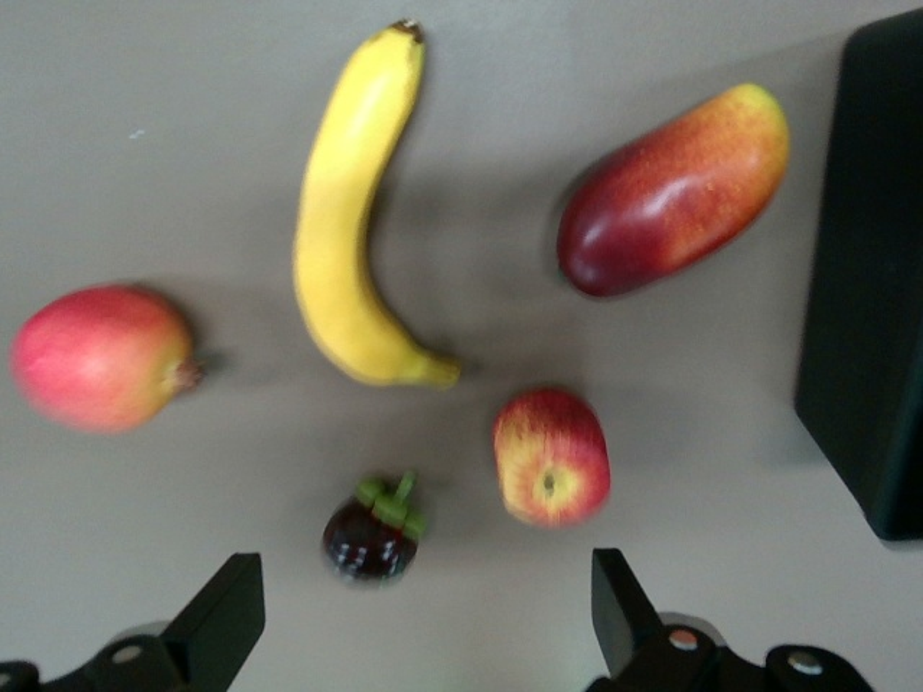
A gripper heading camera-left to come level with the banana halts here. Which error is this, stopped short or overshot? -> stopped short
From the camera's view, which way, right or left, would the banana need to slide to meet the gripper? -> right
